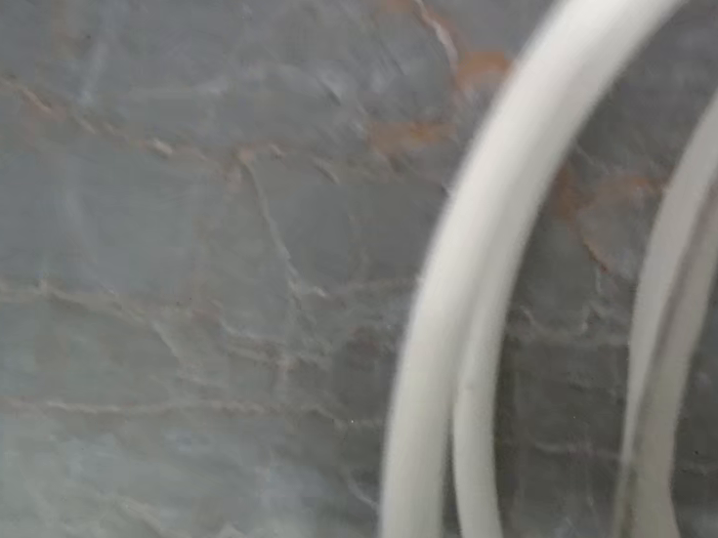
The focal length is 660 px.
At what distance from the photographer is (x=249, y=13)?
4.41 inches

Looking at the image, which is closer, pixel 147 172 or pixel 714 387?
pixel 714 387

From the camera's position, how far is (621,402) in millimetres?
102

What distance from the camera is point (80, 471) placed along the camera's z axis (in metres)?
0.12

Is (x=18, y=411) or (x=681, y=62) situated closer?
(x=681, y=62)

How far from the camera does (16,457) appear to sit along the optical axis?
0.13 metres

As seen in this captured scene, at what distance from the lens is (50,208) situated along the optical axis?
0.12 m

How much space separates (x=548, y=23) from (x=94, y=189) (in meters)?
0.08

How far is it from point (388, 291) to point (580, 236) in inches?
1.28

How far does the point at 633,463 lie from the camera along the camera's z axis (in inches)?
4.04

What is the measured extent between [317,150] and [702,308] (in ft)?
0.22

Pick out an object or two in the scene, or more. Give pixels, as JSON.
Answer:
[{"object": "white headband", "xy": [441, 364]}]

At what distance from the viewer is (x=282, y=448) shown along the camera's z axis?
11.7 cm

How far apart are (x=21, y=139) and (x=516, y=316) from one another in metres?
0.08

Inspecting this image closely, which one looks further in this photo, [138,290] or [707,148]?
[138,290]

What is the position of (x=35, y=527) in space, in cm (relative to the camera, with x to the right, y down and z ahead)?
(-4.9, 3.9, 12.8)

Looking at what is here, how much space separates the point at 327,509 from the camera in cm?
11.6

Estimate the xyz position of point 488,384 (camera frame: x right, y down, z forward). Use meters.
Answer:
(0.022, 0.018, 0.107)
